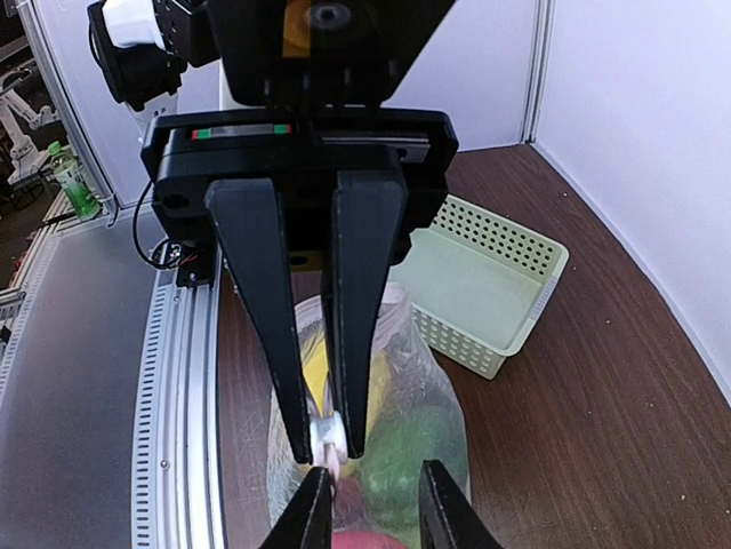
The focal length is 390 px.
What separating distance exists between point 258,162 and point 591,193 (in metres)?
0.790

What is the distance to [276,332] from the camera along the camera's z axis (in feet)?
0.309

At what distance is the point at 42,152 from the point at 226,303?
1.064m

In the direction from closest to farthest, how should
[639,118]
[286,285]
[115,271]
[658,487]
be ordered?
1. [286,285]
2. [658,487]
3. [639,118]
4. [115,271]

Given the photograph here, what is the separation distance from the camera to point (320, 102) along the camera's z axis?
0.074 m

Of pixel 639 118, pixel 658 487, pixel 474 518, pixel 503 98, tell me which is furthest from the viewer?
pixel 503 98

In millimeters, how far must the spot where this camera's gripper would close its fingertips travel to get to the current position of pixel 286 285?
56

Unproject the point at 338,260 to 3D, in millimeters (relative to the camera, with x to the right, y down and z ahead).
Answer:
(-8, -3, 99)

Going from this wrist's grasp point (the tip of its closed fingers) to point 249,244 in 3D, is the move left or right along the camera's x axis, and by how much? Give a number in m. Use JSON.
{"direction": "left", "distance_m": 0.032}

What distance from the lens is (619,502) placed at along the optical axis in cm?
33.3

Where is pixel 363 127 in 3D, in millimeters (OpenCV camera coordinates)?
(-2, -45, 116)

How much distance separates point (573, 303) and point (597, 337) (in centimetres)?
6.7

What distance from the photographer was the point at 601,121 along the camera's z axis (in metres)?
0.618

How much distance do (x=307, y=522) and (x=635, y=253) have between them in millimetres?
725

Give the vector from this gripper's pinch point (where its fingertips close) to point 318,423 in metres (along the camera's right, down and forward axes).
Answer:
(-0.016, -0.014, 0.007)

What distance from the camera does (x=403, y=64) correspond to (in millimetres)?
64

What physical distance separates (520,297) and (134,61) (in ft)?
1.920

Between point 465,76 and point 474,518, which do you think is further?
point 465,76

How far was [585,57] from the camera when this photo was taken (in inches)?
23.71

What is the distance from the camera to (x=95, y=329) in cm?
54.7

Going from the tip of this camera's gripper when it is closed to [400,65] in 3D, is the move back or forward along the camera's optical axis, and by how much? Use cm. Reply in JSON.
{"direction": "back", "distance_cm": 2.8}

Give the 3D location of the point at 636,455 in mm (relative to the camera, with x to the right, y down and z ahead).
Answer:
(330, 227, 366)

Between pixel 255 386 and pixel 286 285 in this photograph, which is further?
pixel 255 386

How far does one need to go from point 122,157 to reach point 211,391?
570mm

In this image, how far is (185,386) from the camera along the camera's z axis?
479 millimetres

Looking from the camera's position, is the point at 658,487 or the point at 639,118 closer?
the point at 658,487

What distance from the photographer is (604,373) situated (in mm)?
448
